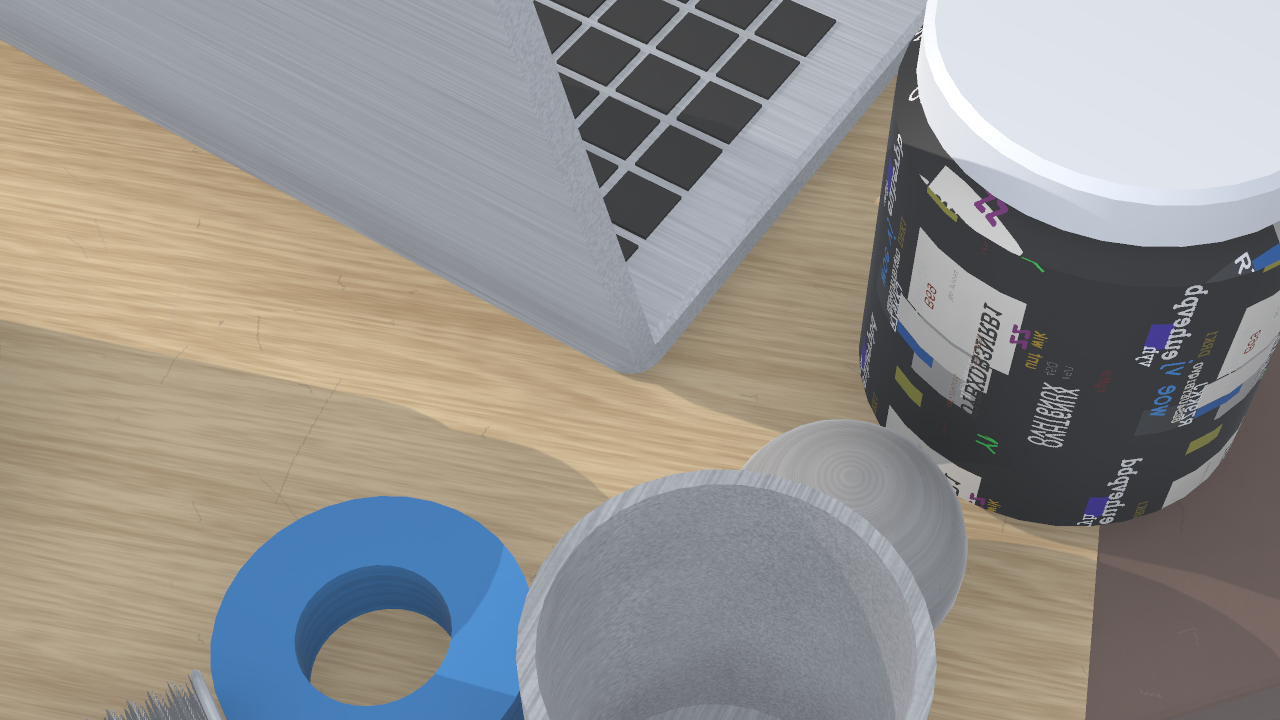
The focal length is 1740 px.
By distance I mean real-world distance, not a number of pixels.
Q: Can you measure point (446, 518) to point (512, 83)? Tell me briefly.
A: Looks like 4.3 inches.
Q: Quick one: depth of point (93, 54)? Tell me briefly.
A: About 17.5 inches.
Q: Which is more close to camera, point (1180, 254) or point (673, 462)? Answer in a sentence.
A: It's point (1180, 254).
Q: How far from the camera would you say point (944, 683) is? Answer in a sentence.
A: It's about 14.4 inches away.
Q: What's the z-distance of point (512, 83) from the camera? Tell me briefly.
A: Roughly 11.8 inches from the viewpoint.
